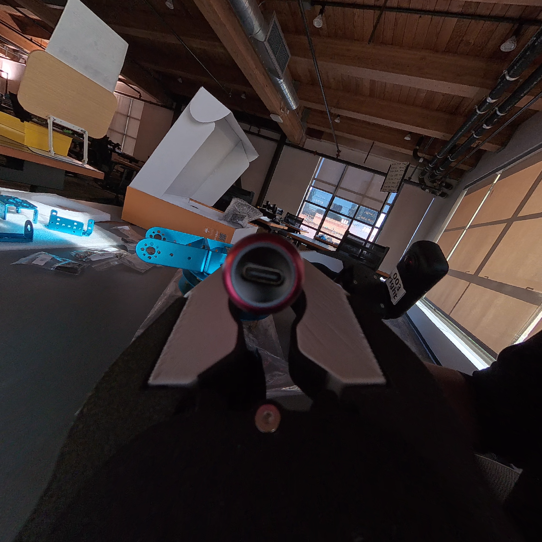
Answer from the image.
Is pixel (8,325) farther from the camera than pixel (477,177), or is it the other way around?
Seen from the camera, of pixel (8,325) and pixel (477,177) the further one is pixel (477,177).
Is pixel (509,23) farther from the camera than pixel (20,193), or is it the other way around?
Seen from the camera, of pixel (509,23) and pixel (20,193) the further one is pixel (509,23).
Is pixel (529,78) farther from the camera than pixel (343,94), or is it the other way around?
Seen from the camera, of pixel (529,78) and pixel (343,94) the further one is pixel (343,94).
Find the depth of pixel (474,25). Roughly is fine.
Pixel (474,25) lies at roughly 240 cm from the camera.
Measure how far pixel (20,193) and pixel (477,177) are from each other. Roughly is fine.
The vector from pixel (20,193) to pixel (477,177) has a length of 561 cm.
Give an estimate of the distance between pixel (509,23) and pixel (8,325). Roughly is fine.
A straight line from pixel (509,23) to pixel (8,325) would be 401 cm long.
